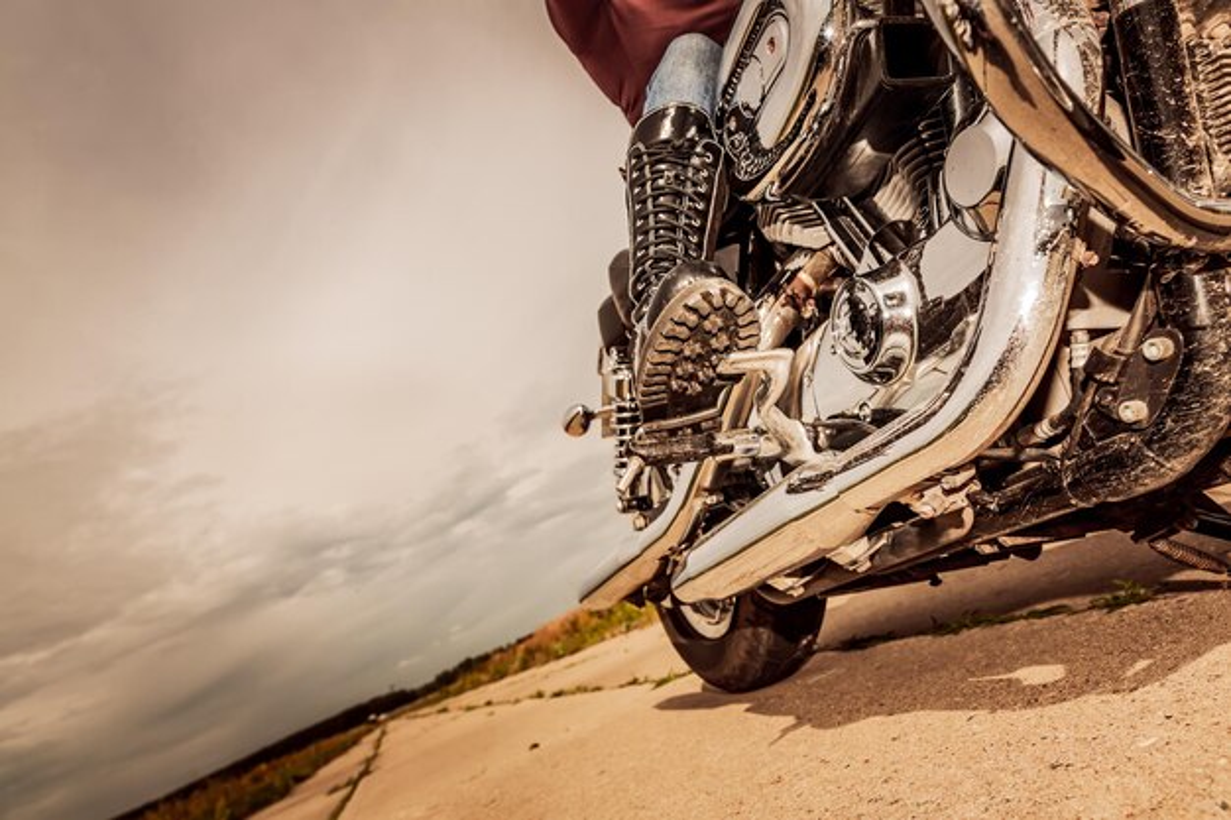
greater camera distance (the leather boot, the black tire at [748, 642]): the black tire
direct distance the black tire at [748, 642]–the spot at [1056, 231]: 907 millimetres
which nearer the spot at [1088, 315] vs the boot laces: the spot at [1088, 315]
further back: the spot at [722, 482] or the spot at [809, 130]: the spot at [722, 482]
the spot at [1056, 231] distance to camera: 701 millimetres
